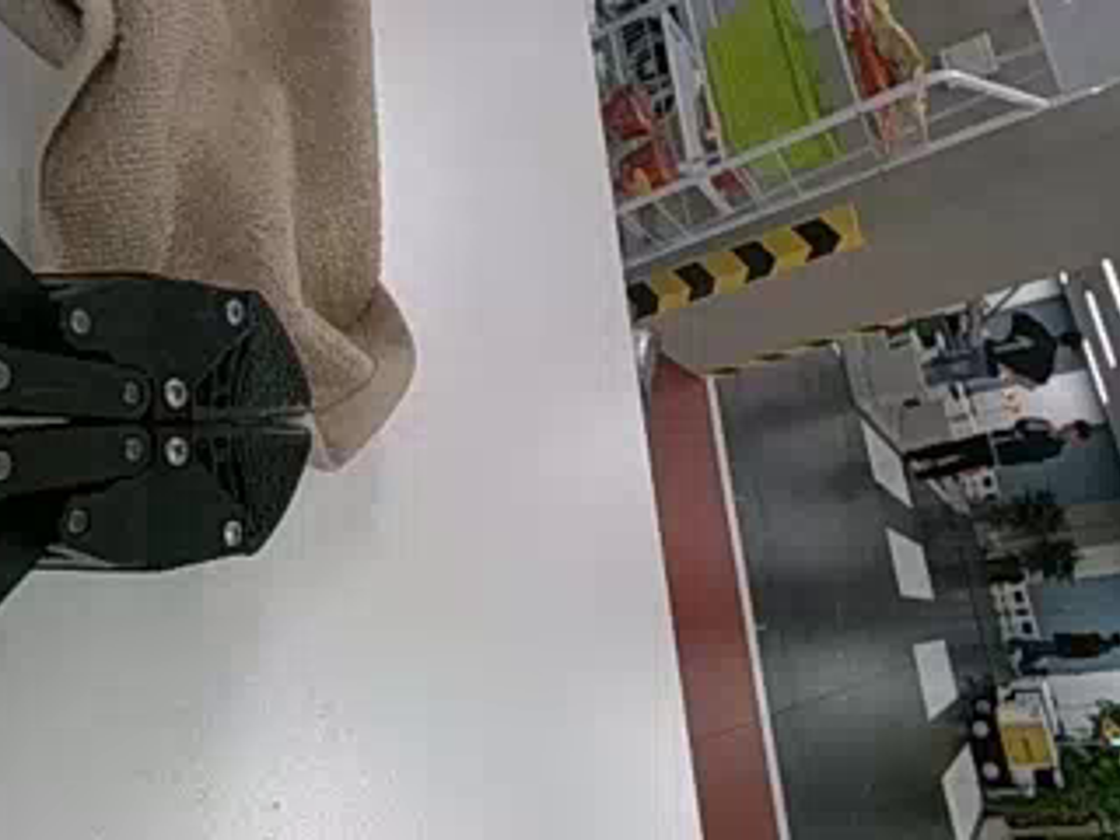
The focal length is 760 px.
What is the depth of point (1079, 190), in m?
2.022
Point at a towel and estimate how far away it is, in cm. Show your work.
Pixel: (211, 138)
Edge pixels: (35, 250), (378, 204)
Size in the image = sqrt((378 - 35)^2 + (250 - 204)^2) = 346 px
Actual size: about 11.6 cm
Depth = focal length * actual size / size in the image = 760 * 11.6 / 346 = 25.5 cm
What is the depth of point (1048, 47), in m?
1.512
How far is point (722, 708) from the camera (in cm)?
252.0
